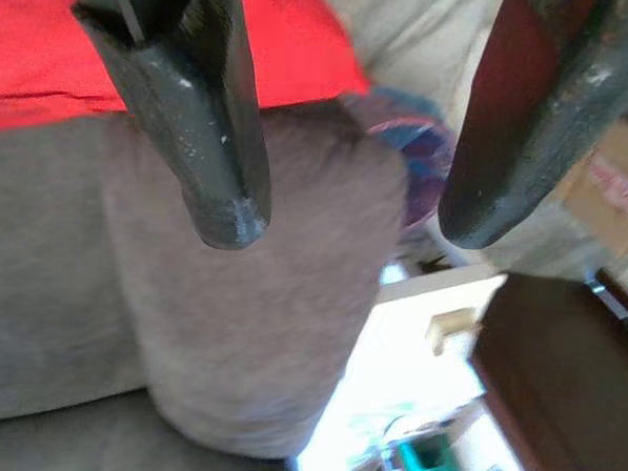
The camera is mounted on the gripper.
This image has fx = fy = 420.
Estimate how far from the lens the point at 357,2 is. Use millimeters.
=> 757 millimeters
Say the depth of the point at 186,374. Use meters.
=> 0.498 meters
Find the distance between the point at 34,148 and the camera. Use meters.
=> 0.375 meters
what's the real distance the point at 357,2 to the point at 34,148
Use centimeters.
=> 61.6 centimeters
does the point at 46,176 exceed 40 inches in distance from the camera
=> no
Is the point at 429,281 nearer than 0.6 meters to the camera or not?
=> no
